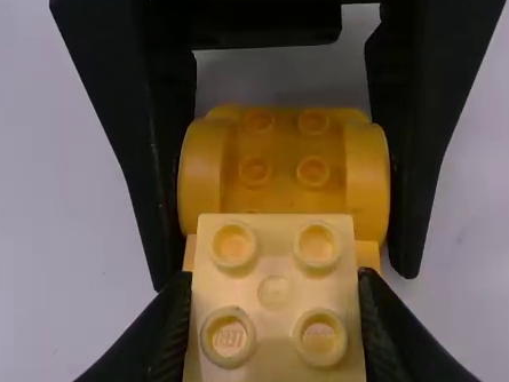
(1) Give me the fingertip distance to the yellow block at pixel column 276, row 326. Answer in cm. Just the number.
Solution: 1.4
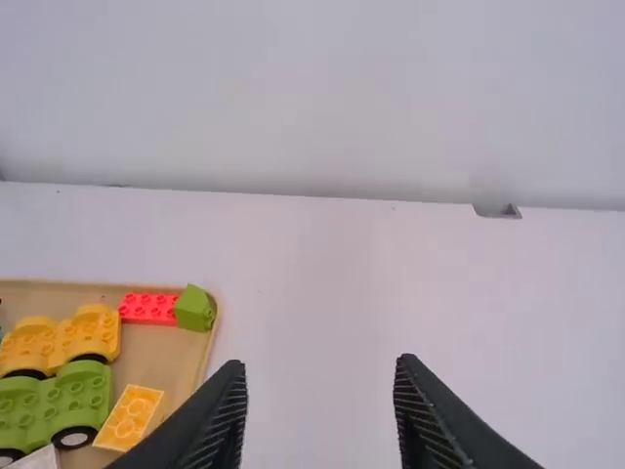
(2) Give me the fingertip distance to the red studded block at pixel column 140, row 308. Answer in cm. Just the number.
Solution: 34.0
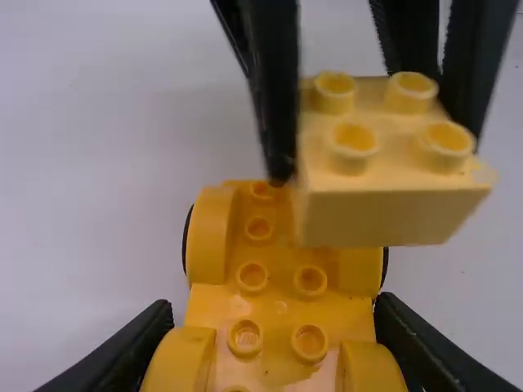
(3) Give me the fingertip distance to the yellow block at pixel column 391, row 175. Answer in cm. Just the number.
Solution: 5.9
